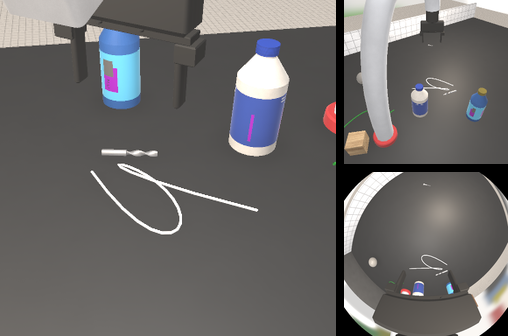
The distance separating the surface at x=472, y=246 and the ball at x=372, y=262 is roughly 632 mm.
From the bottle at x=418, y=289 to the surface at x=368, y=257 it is 446 mm.
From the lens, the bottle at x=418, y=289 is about 325 mm away.
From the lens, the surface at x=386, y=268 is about 358 mm away.
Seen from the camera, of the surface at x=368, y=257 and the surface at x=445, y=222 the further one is the surface at x=368, y=257.
